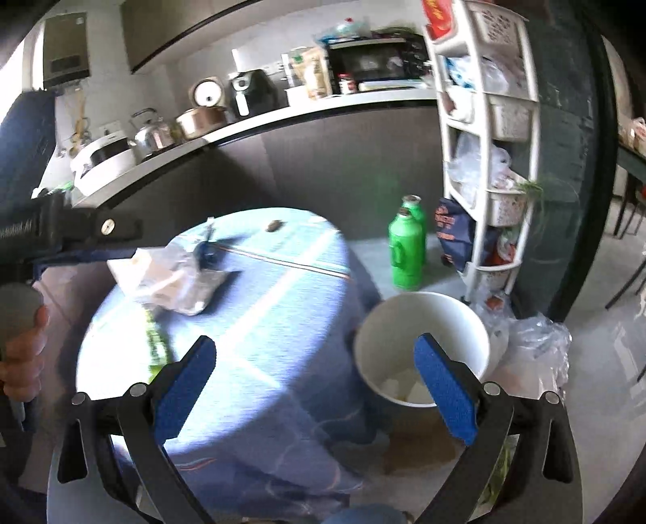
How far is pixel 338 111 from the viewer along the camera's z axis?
36.82 inches

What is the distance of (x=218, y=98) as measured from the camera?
3.914ft

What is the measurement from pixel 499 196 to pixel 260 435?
0.79 meters

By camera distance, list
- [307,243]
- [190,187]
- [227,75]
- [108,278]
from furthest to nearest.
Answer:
[227,75] → [190,187] → [108,278] → [307,243]

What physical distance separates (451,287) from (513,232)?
0.37m

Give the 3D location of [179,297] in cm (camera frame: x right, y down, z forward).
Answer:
(-19.1, 3.7, 31.0)

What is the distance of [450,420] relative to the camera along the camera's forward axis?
67 mm

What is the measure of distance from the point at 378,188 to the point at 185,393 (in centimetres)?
119.4

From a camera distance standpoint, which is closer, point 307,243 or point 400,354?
point 307,243

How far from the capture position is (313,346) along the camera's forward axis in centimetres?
23.7

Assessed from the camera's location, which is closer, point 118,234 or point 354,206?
point 118,234

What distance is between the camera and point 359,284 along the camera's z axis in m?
0.33

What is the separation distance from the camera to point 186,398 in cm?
7.4

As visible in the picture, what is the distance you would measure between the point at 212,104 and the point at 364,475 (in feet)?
6.20

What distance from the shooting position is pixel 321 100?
90.0cm

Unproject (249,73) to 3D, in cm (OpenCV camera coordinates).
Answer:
(-36.6, -108.6, 100.4)

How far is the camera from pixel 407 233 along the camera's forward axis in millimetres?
855

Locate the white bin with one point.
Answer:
(420, 330)
